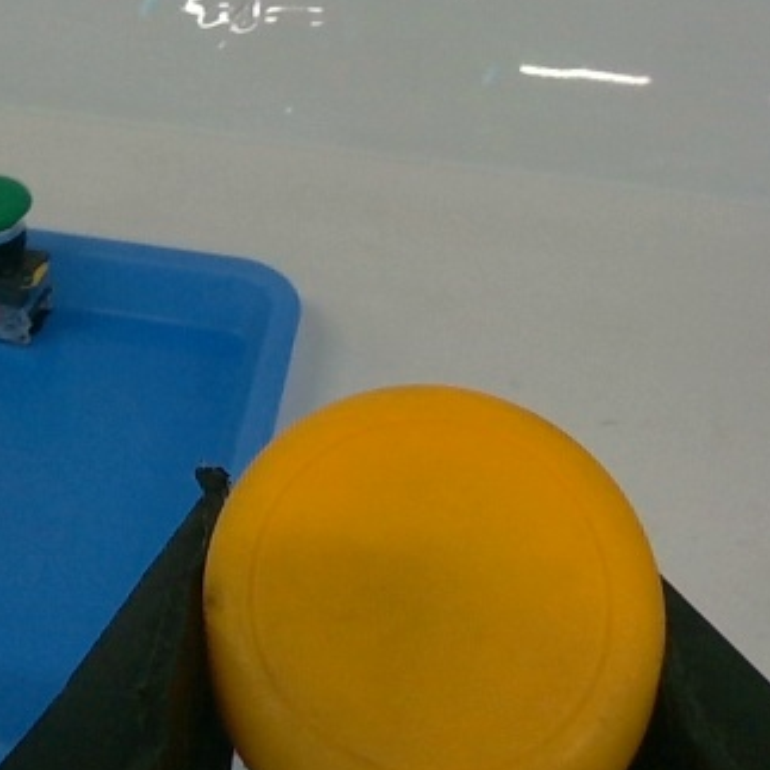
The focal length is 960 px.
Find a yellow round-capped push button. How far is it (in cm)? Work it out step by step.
Location: (437, 587)
Edges: (208, 623), (661, 623)
Apparent size = 661 - 208 = 453 px
Real size ~ 3.6 cm
Distance = focal length * real size / apparent size = 960 * 3.6 / 453 = 7.6 cm
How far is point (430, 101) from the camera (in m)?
0.614
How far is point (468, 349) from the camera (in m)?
0.479
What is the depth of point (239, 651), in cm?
7.4
